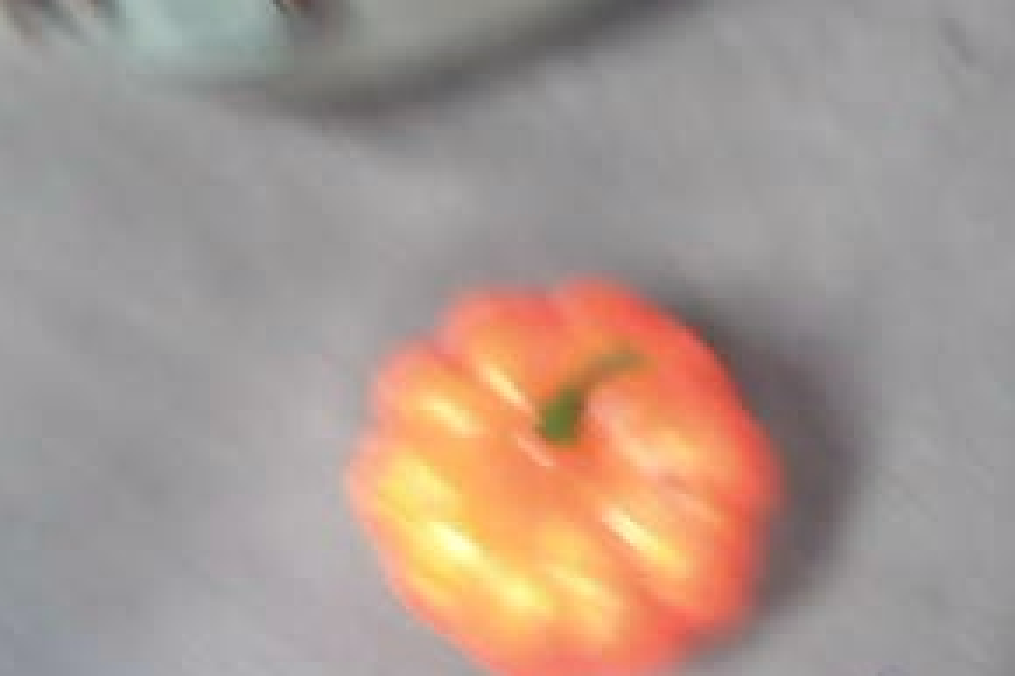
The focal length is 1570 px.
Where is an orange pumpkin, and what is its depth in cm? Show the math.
Pixel: (565, 474)
Edge pixels: (451, 311), (677, 661)
Size in pixels = √((677 - 451)² + (661 - 311)²) = 417 px
Real size ≈ 8.2 cm
Distance = focal length × real size / size in pixels = 1570 × 8.2 / 417 = 30.9 cm
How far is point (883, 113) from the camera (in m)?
0.349
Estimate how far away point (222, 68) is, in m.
0.355
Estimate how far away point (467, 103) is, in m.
0.388
